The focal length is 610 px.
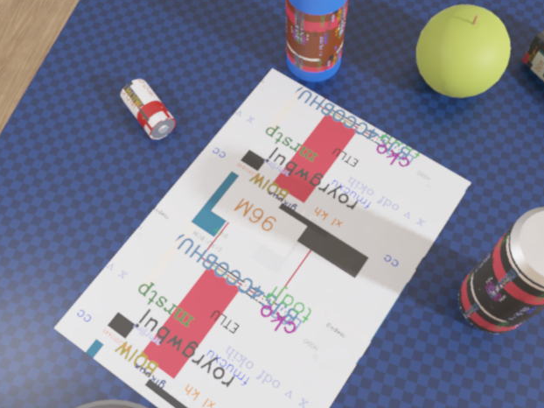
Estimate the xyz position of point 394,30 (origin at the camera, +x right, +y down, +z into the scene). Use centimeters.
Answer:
(11.9, -16.8, 59.4)

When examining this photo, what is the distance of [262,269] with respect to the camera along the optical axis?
500 mm

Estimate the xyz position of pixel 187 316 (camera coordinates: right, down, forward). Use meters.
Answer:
(-0.067, 0.089, 0.487)

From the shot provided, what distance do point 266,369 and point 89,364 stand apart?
0.14m

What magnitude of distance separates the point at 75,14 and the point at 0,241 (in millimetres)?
238

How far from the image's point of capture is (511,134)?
0.54 metres

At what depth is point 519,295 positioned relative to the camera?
1.256 ft

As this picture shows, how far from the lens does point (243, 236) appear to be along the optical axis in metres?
0.51

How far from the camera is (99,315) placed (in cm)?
48.9

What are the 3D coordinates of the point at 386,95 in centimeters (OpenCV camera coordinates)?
(10.5, -10.0, 56.4)

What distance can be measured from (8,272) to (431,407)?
0.35m

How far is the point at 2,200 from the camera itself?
0.53 m

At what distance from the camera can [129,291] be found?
0.50m

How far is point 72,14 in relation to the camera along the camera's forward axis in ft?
2.00

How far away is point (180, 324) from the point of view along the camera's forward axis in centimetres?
48.4

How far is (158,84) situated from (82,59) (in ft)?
0.26

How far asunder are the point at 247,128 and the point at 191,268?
5.44 inches
